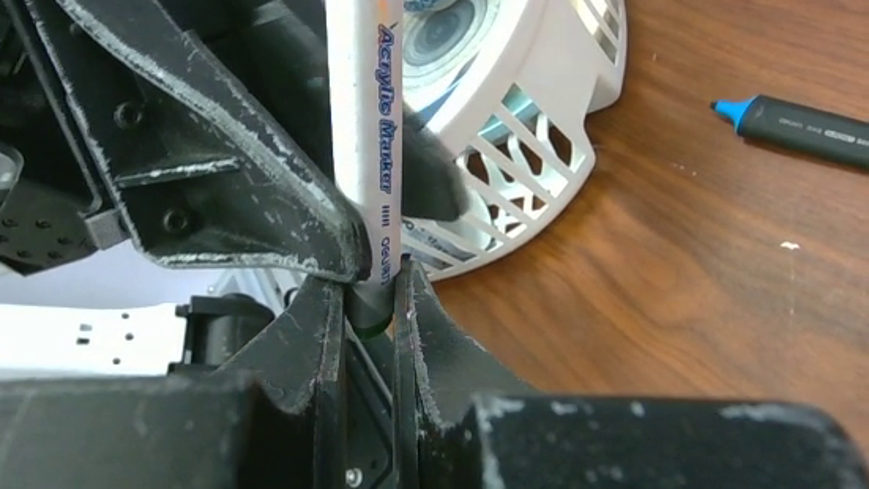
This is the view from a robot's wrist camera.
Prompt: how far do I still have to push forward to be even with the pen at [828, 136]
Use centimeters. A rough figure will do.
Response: Estimated 15 centimeters.

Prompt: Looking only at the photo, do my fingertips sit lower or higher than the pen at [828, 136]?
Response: The fingertips are lower in the photo.

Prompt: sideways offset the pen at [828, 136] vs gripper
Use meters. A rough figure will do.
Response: I'd say 0.24 meters right.

